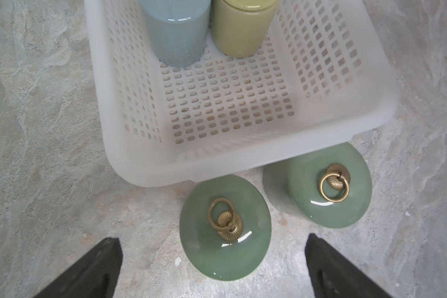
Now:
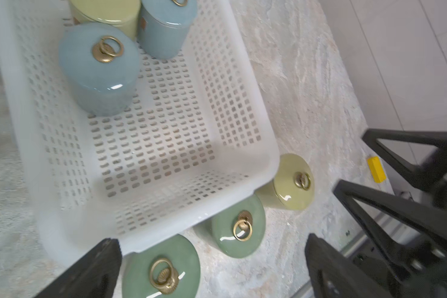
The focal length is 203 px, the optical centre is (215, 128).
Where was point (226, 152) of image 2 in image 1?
[309, 105]
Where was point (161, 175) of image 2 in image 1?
[230, 128]
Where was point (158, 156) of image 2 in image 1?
[227, 108]
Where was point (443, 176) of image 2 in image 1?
out of view
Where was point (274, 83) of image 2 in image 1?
[383, 24]
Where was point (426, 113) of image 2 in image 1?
out of view
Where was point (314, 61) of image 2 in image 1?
out of view
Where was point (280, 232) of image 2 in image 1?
[393, 223]
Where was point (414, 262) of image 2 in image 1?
out of view
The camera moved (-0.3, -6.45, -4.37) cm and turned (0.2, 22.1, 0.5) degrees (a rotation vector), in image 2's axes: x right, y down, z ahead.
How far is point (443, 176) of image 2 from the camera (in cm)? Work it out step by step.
Same point in image 1: out of view, so can't triangulate
Estimated depth: about 21.9 cm
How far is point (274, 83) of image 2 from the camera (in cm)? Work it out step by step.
Same point in image 1: (383, 24)
Lens distortion: small, but non-square pixels can throw off triangulation
Estimated depth: about 44.4 cm
